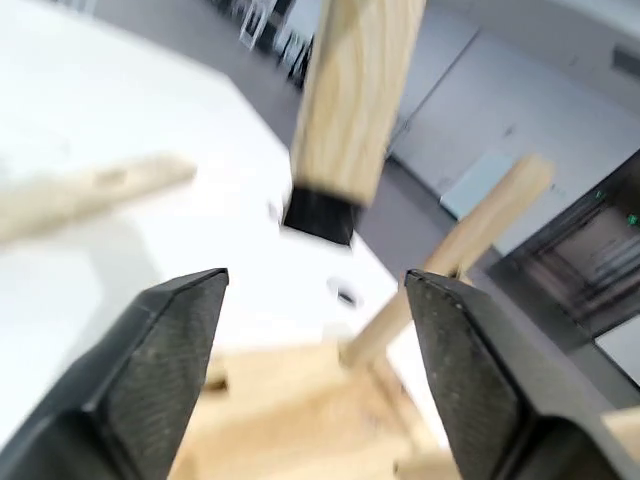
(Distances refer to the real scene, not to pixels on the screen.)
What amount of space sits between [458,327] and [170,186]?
1.114ft

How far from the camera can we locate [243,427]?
0.577 ft

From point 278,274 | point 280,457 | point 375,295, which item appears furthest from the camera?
point 375,295

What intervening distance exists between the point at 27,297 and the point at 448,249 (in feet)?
0.886

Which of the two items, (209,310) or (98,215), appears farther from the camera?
(98,215)

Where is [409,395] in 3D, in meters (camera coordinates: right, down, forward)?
(0.082, 0.125, 0.273)

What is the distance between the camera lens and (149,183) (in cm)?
29.4

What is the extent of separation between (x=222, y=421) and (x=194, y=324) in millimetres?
121

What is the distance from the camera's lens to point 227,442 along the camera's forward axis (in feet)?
0.546

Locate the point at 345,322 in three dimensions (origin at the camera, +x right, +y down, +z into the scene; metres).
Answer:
(0.030, 0.074, 0.343)

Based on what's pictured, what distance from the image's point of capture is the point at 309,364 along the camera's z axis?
0.233 metres

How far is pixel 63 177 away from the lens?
0.784ft

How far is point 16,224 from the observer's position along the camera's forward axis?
0.192m

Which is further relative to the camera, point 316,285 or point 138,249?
point 316,285

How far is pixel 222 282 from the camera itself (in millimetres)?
101

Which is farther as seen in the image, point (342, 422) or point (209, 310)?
point (342, 422)

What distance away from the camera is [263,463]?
0.554 ft

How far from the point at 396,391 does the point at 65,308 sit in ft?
0.837

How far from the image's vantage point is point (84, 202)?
23.4 cm

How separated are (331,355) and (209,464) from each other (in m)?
0.120

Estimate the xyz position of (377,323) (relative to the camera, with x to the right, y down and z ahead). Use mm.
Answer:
(46, 52, 238)

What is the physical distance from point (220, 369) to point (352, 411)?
10.3 centimetres

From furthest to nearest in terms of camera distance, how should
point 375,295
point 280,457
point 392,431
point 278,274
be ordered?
point 375,295 > point 278,274 > point 392,431 > point 280,457
